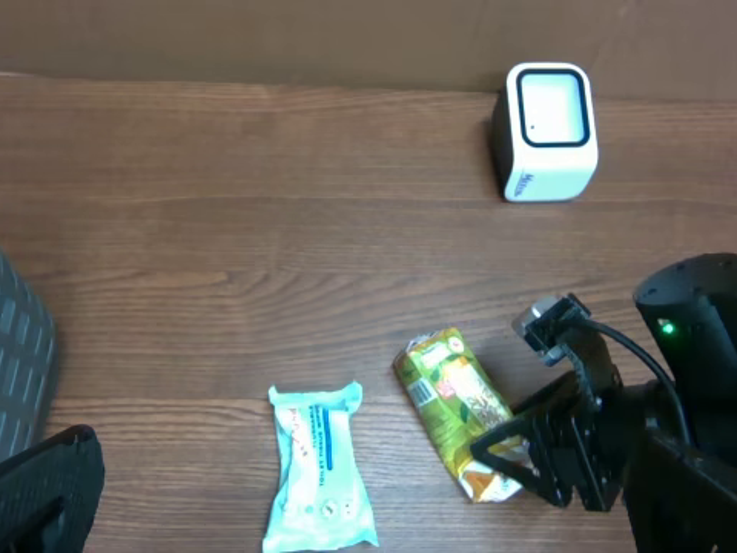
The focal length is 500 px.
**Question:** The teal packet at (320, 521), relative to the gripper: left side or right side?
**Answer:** Left.

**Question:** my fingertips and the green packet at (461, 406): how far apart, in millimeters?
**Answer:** 320 millimeters.

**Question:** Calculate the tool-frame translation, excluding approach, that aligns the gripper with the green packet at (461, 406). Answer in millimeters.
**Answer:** Right: 84 millimeters, then down: 193 millimeters.

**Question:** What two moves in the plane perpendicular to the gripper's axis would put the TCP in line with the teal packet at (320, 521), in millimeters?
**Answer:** Left: 26 millimeters, then down: 250 millimeters.

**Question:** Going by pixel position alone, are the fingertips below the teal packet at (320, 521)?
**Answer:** No.

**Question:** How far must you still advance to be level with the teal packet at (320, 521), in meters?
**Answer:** 0.179 meters.

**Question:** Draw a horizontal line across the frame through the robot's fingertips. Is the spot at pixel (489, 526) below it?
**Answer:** Yes.

